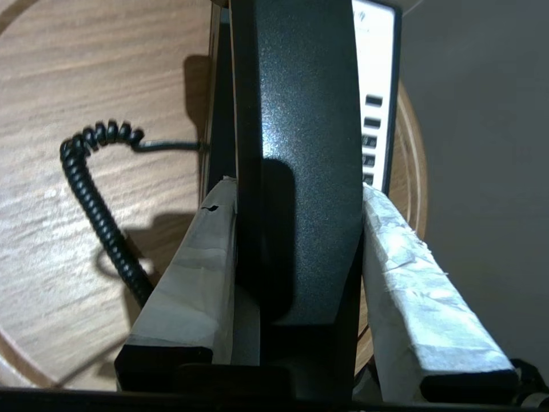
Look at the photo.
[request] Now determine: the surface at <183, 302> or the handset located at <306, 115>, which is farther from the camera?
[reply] handset located at <306, 115>
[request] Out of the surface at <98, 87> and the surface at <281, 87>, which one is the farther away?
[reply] surface at <98, 87>
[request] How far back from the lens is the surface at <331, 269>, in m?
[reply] 0.096
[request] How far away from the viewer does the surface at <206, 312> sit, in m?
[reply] 0.064
